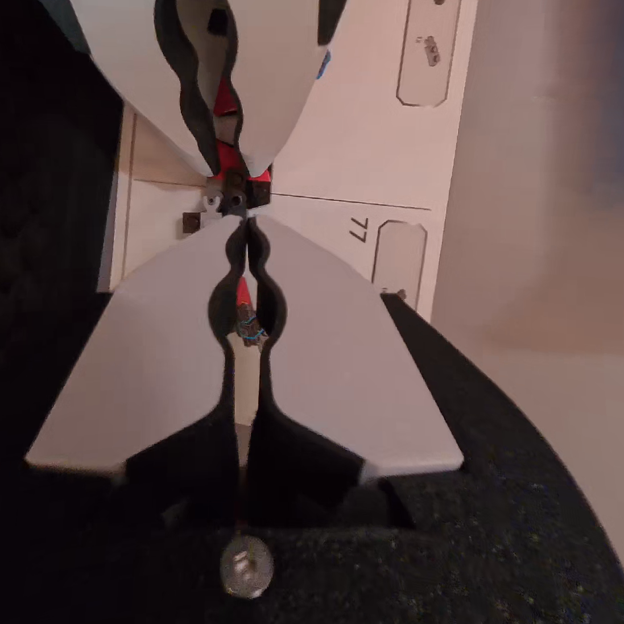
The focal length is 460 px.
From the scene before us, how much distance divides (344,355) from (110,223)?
13.9 cm

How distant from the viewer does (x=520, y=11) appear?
151 millimetres

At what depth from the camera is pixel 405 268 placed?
0.17m

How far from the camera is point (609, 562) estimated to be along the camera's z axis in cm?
6.3

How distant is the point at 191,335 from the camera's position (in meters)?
0.08

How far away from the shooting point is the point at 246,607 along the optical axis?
51mm

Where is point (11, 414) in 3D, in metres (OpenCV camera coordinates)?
(-0.046, 0.015, 0.068)

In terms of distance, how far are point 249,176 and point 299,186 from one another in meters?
0.02

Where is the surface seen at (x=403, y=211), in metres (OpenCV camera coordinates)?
(0.032, -0.038, 0.168)

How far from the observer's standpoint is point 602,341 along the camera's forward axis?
17.3cm

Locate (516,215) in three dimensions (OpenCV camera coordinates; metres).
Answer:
(0.070, -0.035, 0.166)

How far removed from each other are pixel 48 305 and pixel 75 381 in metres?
0.12

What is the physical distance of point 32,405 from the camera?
69 millimetres

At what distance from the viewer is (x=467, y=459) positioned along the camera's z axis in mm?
71

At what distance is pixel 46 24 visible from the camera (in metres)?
0.15

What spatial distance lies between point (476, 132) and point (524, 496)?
131 millimetres

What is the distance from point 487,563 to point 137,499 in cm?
4.2

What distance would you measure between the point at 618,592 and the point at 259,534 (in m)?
0.04
